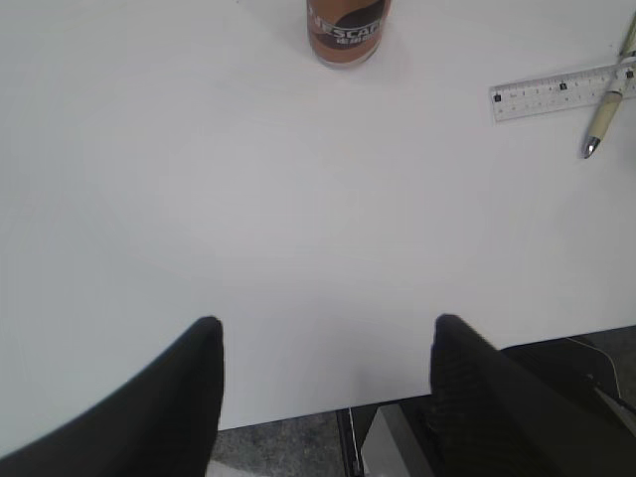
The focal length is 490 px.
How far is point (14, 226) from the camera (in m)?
0.383
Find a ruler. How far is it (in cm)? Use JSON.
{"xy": [556, 93], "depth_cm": 38.8}
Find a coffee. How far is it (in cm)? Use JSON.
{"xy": [345, 30], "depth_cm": 32.5}
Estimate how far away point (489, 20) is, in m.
0.394
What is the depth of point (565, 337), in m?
0.377
